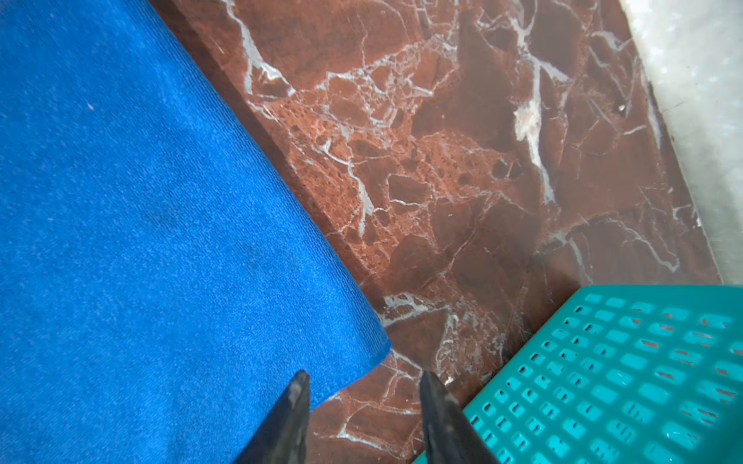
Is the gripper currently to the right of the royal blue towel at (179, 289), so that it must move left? yes
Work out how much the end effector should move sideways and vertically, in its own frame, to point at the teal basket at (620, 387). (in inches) right 4.7 in, down 1.0 in
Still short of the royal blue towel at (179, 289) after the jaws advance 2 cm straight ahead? yes
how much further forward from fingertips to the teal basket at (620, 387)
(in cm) 1.4 cm
